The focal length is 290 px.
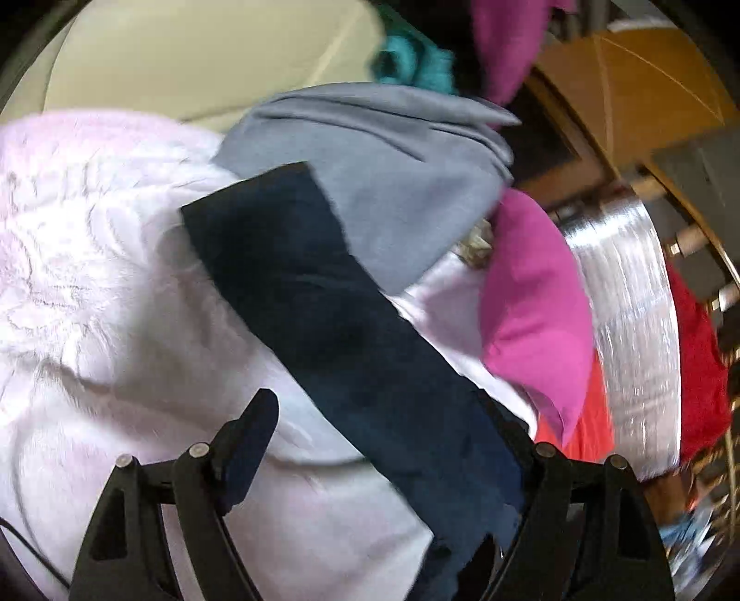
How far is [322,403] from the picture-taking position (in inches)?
7.09

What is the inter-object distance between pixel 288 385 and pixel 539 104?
810mm

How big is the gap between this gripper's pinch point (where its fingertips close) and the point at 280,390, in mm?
73

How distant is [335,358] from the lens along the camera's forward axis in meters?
0.18

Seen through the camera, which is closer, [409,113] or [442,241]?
[409,113]

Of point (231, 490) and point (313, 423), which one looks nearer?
point (231, 490)

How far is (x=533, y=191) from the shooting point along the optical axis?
1.888ft

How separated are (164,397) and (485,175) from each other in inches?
17.97

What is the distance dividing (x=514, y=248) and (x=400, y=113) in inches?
8.76

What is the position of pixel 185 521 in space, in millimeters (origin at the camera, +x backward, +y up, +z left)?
(-42, -48, 43)

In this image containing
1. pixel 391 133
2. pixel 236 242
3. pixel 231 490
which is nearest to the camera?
pixel 231 490

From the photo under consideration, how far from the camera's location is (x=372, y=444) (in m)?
0.18

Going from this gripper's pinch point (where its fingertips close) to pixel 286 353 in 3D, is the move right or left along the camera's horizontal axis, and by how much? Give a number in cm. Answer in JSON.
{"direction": "left", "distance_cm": 5.4}

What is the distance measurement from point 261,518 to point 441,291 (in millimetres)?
358

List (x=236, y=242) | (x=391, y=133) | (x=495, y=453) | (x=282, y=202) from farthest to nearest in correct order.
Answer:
(x=391, y=133)
(x=282, y=202)
(x=236, y=242)
(x=495, y=453)

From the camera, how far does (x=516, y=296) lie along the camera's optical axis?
0.966 feet

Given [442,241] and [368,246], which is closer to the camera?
[368,246]

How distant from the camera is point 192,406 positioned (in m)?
0.12

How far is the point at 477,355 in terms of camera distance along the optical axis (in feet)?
1.33

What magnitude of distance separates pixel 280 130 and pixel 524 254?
0.32 m

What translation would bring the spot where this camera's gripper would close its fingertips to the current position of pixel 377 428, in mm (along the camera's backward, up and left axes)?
(-48, -40, -6)

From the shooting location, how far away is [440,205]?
1.088ft

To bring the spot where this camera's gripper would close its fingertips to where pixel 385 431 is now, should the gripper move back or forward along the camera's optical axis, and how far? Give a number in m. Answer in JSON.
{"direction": "forward", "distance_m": 0.048}

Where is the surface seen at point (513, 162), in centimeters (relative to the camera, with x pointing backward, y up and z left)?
(-56.9, 38.6, -36.1)

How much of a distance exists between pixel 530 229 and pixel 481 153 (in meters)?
0.14

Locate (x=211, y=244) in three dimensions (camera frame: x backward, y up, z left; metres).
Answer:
(-0.165, 0.048, 0.106)

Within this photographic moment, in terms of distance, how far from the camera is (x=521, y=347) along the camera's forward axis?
0.29 m
